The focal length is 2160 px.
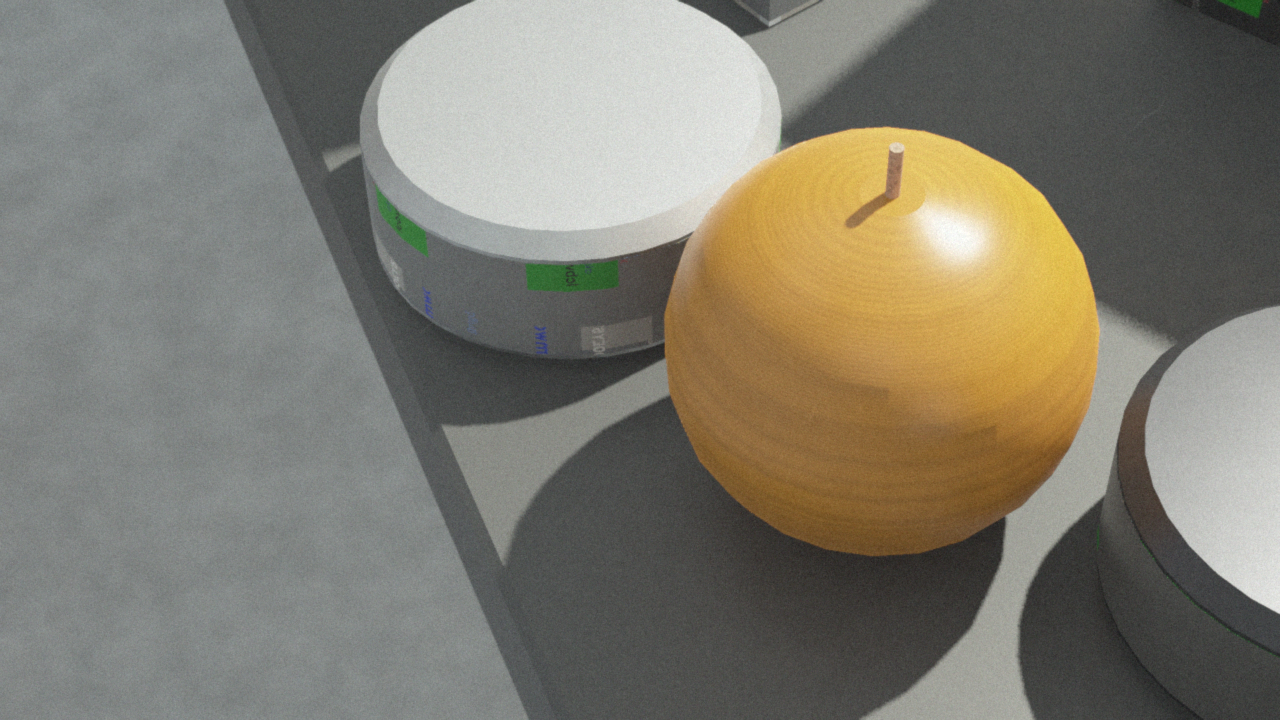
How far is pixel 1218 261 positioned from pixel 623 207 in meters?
0.129

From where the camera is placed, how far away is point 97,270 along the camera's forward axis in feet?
5.804

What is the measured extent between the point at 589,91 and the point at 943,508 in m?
0.124

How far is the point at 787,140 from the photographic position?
476 millimetres

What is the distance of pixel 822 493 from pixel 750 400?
0.065 ft

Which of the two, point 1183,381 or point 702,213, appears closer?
point 1183,381

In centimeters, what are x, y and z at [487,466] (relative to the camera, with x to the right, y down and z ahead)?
(-2.9, 2.0, 41.3)

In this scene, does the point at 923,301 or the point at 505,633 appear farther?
the point at 505,633

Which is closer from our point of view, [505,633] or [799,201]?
[799,201]

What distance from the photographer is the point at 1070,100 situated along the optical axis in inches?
19.06

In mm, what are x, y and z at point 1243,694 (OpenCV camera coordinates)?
(99, 55, 355)

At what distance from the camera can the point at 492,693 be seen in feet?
4.848

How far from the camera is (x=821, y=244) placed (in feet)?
1.164

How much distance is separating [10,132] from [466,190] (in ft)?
5.156

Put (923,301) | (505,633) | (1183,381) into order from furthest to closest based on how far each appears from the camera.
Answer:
(505,633), (1183,381), (923,301)

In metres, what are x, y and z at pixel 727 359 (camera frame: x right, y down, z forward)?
(0.015, 0.000, 0.360)

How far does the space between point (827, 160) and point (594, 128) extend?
7.2 centimetres

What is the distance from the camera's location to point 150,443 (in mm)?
1639

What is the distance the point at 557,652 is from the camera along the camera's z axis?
1.258 feet

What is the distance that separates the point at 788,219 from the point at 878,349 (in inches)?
1.12

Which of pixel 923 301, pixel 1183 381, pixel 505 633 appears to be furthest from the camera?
pixel 505 633

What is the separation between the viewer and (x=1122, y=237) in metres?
0.454

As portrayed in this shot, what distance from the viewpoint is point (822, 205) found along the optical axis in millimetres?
360
